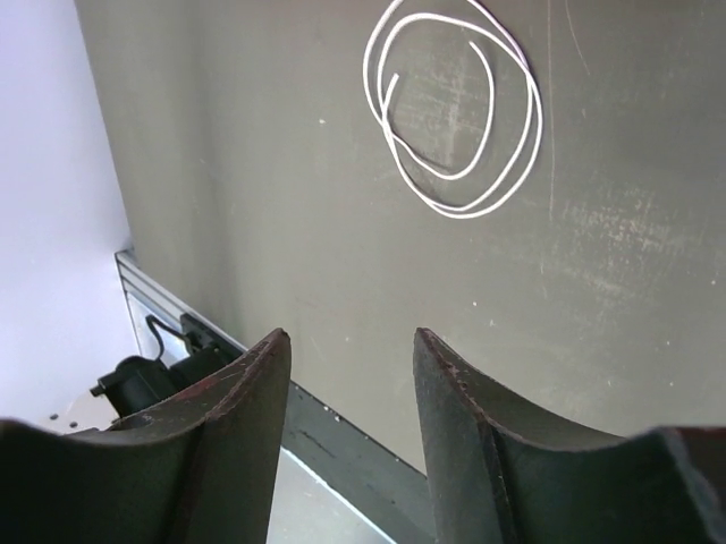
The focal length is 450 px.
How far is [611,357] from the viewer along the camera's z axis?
24.4 cm

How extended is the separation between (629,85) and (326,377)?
1.145 feet

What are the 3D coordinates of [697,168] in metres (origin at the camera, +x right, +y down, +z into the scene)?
(0.143, -0.046, 0.189)

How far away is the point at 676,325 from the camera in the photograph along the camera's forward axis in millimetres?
216

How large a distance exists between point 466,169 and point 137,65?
39.6 cm

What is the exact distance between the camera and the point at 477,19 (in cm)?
22.6

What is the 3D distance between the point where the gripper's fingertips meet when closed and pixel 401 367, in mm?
225

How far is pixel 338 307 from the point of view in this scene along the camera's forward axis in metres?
0.390

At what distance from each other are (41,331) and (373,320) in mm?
601

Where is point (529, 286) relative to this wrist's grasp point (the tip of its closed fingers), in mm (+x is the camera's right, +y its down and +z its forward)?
(102, -14, 112)

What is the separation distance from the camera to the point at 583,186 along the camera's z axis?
222 millimetres

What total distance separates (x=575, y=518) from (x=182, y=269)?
1.941 ft

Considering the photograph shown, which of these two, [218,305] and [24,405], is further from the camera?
[24,405]

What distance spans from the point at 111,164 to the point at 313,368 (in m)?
0.472

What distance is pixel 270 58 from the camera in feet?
1.092

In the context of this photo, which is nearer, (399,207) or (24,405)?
(399,207)

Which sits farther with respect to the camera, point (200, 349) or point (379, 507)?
point (200, 349)

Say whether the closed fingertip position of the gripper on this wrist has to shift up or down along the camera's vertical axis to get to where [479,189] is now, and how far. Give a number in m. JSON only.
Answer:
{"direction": "up", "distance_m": 0.071}

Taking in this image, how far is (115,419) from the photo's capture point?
447 millimetres

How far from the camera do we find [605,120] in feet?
0.672

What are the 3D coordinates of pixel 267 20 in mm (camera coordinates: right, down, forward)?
(-70, -186, 322)

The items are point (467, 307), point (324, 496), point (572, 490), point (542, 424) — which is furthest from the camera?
point (324, 496)

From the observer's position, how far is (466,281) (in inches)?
11.41

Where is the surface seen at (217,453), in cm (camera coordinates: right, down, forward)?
(-2.3, 2.8, 7.1)

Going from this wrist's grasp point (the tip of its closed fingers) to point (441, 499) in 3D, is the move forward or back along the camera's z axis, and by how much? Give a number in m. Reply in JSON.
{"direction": "back", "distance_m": 0.047}

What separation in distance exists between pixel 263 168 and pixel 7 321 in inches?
20.73

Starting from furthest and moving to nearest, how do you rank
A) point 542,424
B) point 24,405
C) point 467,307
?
point 24,405 → point 467,307 → point 542,424
